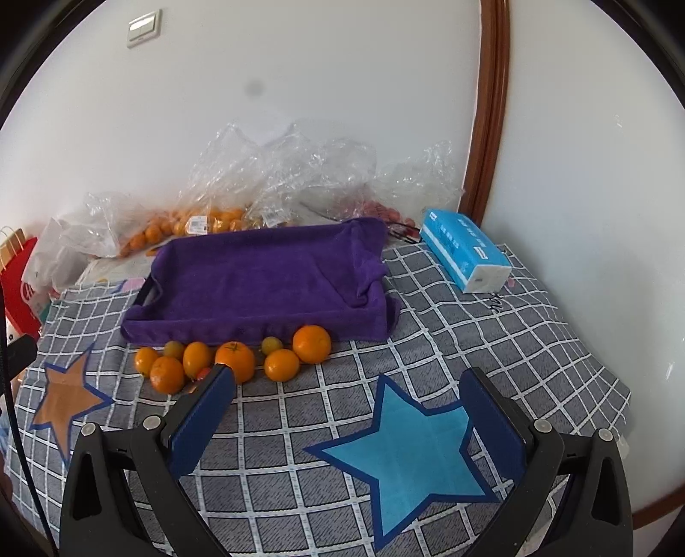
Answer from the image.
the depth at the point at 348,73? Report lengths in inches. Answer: 15.7 inches
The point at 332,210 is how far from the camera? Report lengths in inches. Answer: 18.0 inches
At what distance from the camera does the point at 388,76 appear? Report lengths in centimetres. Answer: 41.3 centimetres
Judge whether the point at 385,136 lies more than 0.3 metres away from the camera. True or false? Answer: True
